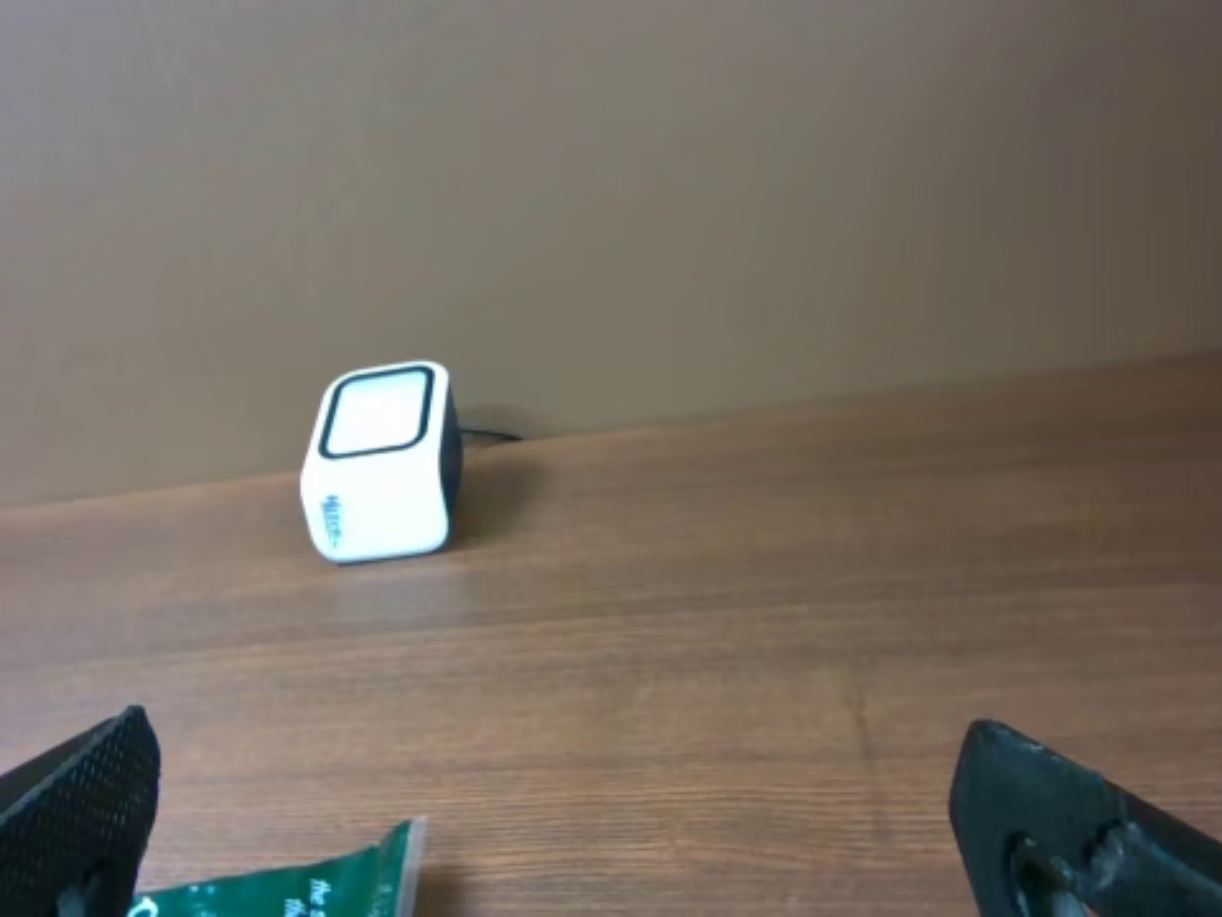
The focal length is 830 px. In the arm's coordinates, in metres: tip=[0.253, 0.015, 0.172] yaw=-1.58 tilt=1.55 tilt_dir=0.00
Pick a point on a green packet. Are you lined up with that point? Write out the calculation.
Green packet: at (378, 877)
Going straight down, the gripper lands: below the image
Error right in the image ≈ -0.093 m
Error up in the image ≈ 0.125 m
Image right, in the arm's axes = (cos(yaw), sin(yaw)) = (cos(-1.58), sin(-1.58)) = (-0.009, -1.000)
Image up, in the arm's axes = (-sin(yaw), cos(yaw)) = (1.000, -0.009)
Move = error right · image right + error up · image up = -0.093 · (-0.009, -1.000) + 0.125 · (1.000, -0.009) = (0.126, 0.092) m
Target = tip + move = (0.253, 0.015) + (0.126, 0.092) = (0.379, 0.107) m
Length of the move = √(0.126² + 0.092²) = 0.156 m
Lined up (within 0.02 m)? 0.156 ≥ 0.02, so no
